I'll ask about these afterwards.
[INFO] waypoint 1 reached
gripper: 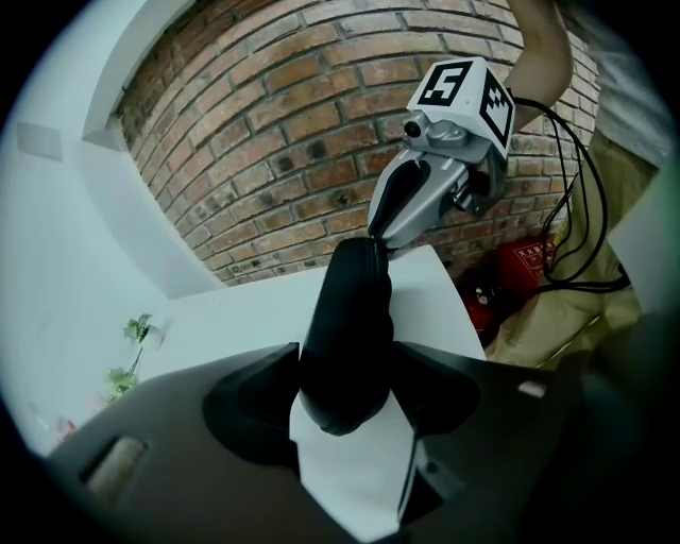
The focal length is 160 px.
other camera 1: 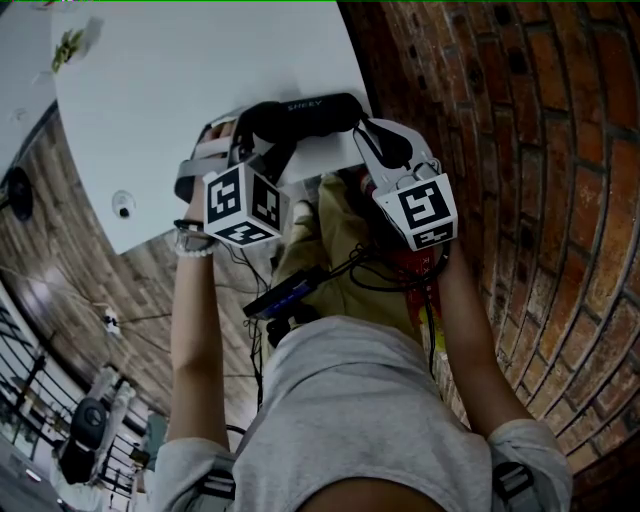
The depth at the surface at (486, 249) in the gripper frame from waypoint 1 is 0.381 metres.
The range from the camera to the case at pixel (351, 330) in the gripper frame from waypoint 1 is 0.100 metres.
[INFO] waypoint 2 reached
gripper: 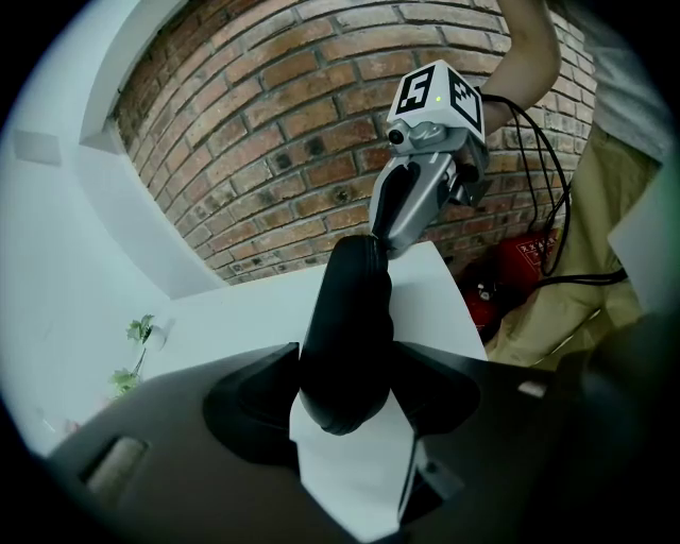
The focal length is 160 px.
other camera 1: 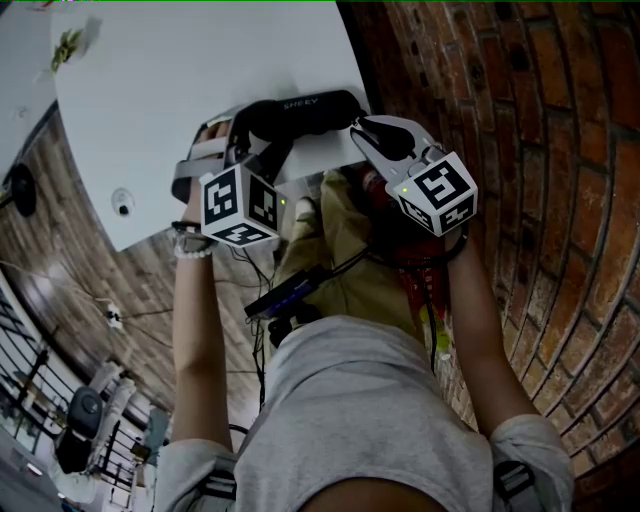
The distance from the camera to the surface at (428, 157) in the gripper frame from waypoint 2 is 0.120 metres.
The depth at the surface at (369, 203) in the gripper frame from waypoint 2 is 0.356 metres.
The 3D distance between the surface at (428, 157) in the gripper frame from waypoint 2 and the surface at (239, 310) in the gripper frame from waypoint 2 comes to 0.308 metres.
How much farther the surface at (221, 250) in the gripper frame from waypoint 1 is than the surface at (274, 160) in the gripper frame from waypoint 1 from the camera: 0.170 metres.
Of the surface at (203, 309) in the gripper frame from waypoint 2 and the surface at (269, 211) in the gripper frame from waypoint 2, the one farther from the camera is the surface at (269, 211) in the gripper frame from waypoint 2.
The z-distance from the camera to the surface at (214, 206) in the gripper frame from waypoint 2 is 0.365 metres.
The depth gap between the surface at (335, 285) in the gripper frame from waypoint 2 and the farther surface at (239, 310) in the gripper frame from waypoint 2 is 0.104 metres.
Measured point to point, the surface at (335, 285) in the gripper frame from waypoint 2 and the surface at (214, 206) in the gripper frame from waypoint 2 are 0.464 metres apart.
